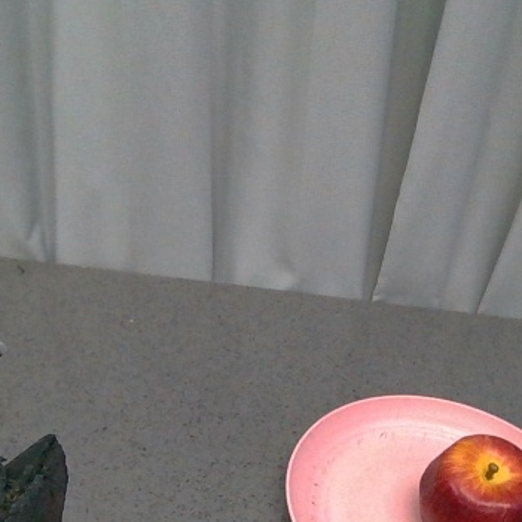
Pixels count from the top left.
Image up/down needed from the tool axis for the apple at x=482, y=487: Down
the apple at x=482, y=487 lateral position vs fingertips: Right 0.138 m
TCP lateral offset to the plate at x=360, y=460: Right 0.080 m
